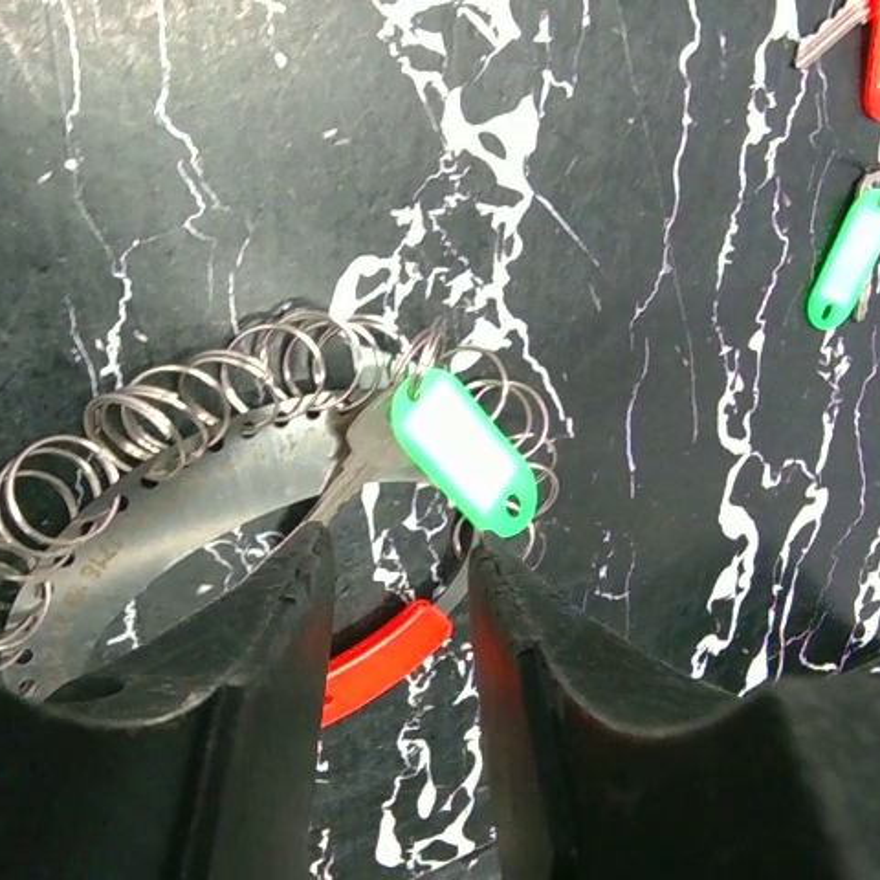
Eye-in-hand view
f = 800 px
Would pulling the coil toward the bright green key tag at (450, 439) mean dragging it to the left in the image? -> No
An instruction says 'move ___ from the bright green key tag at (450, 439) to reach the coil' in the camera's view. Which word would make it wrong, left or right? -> Right
